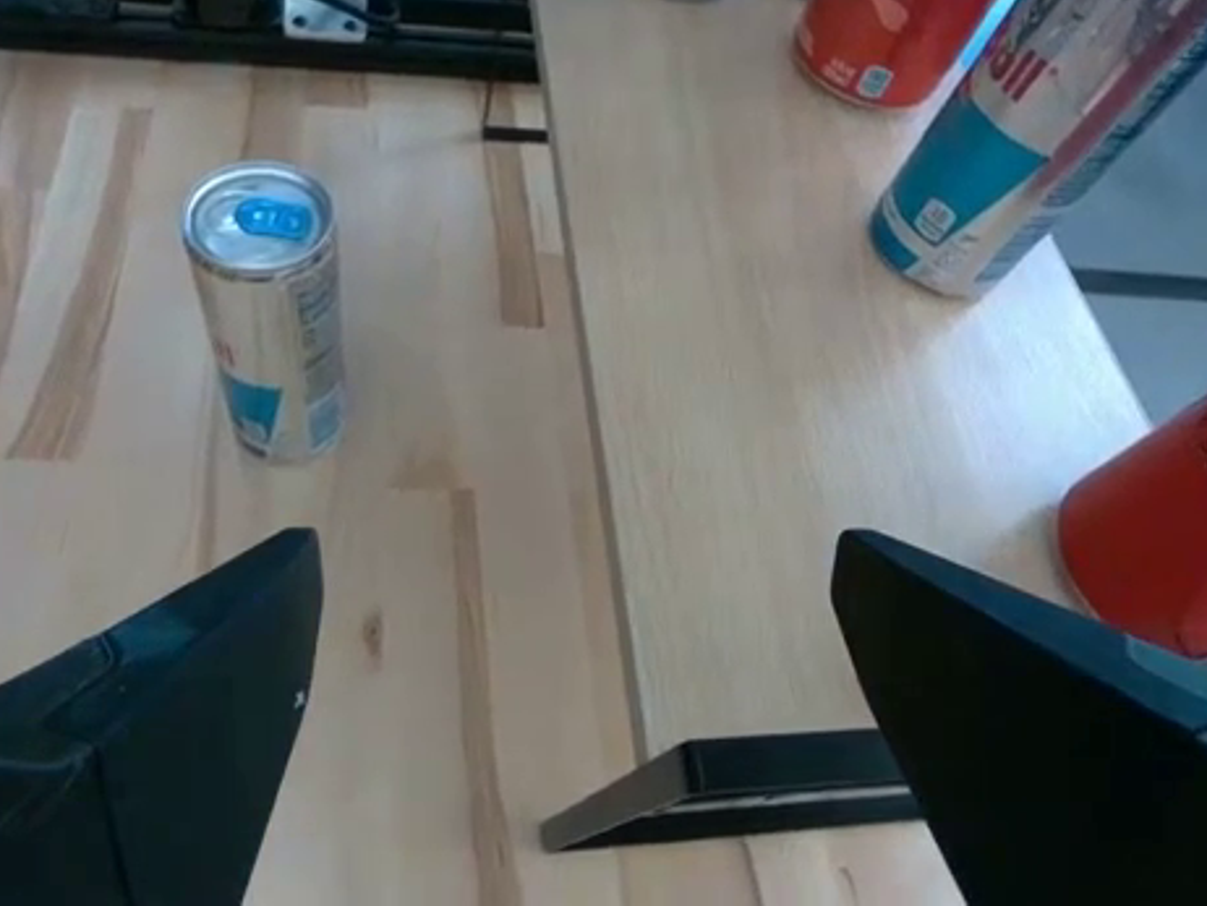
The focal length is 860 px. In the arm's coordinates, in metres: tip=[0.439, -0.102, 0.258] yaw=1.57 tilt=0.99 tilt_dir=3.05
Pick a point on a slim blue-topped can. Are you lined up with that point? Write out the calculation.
Slim blue-topped can: pixel (270, 309)
Spot straight below the gripper: (459, 875)
Offset right in the image ~ -0.083 m
Offset up in the image ~ 0.160 m
Image right, in the arm's axes = (cos(yaw), sin(yaw)) = (cos(1.57), sin(1.57)) = (0.001, 1.000)
Image up, in the arm's axes = (-sin(yaw), cos(yaw)) = (-1.000, 0.001)
Move = offset right * image right + offset up * image up = -0.083 * (0.001, 1.000) + 0.160 * (-1.000, 0.001) = (-0.160, -0.083) m
New position = tip + move = (0.439, -0.102) + (-0.160, -0.083) = (0.279, -0.185) m
Distance to move = sqrt((-0.160)**2 + (-0.083)**2) = 0.180 m
Lined up (within 0.02 m)? 0.180 >= 0.02, so no
